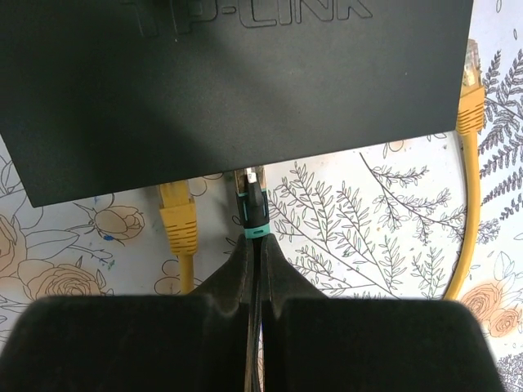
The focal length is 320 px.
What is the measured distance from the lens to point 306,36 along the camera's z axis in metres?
0.10

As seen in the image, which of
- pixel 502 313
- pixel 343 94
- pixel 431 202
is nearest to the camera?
pixel 343 94

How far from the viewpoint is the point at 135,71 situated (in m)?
0.09

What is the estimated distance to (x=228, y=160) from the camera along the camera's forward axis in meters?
0.11

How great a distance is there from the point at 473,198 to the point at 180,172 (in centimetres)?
16.3

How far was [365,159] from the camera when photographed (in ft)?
0.51

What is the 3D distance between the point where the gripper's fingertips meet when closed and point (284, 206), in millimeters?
20

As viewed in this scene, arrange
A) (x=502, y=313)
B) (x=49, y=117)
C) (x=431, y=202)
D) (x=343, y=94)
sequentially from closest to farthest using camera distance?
(x=49, y=117) < (x=343, y=94) < (x=431, y=202) < (x=502, y=313)

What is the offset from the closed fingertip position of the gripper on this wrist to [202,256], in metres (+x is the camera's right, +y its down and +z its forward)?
(-0.026, 0.008, 0.001)

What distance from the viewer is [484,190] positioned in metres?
0.18

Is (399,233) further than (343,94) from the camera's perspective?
Yes

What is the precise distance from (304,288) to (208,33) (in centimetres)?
7.7

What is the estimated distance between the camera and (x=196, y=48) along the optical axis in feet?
0.30

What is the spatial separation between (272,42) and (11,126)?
0.08 m

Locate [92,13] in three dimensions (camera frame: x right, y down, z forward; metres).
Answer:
(-0.045, -0.049, 0.083)

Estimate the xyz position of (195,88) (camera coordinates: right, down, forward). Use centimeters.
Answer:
(-2.0, -3.4, 9.7)

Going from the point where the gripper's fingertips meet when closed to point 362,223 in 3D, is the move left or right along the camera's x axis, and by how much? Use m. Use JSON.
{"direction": "right", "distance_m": 0.054}

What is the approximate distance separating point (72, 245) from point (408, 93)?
14.5cm

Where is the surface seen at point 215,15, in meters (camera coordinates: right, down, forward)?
(-0.013, -0.053, 0.092)

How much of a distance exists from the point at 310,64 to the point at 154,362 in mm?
98

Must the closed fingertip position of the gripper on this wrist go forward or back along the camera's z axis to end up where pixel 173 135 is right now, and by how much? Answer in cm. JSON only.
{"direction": "back", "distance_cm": 4.9}

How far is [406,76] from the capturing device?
0.377ft

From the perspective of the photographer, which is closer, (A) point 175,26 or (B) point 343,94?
(A) point 175,26

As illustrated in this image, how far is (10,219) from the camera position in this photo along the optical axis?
12.2cm

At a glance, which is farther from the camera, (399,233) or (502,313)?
(502,313)

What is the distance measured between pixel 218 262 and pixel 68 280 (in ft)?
0.21

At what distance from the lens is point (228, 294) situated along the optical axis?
79mm
